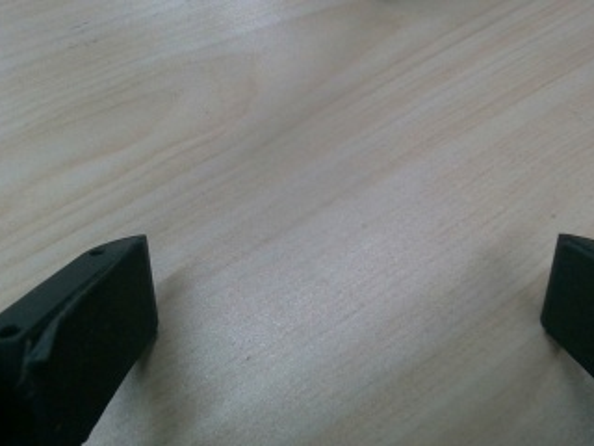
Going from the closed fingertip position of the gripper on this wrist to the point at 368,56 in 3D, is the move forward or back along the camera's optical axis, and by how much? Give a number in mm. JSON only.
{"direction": "forward", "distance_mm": 23}

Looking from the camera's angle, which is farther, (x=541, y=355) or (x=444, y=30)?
(x=444, y=30)

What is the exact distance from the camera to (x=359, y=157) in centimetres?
11.7

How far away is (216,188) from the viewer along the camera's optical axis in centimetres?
11.4

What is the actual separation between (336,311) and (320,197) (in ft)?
0.105

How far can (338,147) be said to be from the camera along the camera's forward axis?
0.391 feet

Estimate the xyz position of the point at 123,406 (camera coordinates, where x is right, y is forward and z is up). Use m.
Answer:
(-0.039, 0.091, -0.041)

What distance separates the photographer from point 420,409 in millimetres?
88

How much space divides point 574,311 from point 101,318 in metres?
0.087

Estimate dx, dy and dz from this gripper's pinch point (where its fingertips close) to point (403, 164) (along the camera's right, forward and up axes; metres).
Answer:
(0.018, 0.004, 0.023)

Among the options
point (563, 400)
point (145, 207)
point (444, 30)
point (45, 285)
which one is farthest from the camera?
point (444, 30)

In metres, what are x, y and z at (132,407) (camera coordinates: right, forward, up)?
(-0.037, 0.090, -0.041)

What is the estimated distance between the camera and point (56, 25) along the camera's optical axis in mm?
146

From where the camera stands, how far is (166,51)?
139 millimetres

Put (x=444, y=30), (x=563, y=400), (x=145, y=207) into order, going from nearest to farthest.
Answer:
1. (x=563, y=400)
2. (x=145, y=207)
3. (x=444, y=30)

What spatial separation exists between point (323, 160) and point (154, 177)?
49 millimetres

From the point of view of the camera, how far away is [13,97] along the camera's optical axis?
0.131 m

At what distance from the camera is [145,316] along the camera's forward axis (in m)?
0.082

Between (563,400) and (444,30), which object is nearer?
(563,400)

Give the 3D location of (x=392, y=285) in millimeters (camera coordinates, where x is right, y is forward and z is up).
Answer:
(24, 100, -16)

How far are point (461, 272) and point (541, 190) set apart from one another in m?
0.036

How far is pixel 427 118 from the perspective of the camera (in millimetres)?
123

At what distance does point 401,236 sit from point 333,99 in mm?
51

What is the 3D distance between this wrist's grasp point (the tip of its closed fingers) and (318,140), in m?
0.033

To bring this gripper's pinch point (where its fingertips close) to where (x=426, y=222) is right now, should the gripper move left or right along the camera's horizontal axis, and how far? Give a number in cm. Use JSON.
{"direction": "right", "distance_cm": 2.2}

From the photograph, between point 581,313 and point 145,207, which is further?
point 145,207

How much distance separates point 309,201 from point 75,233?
2.51 inches
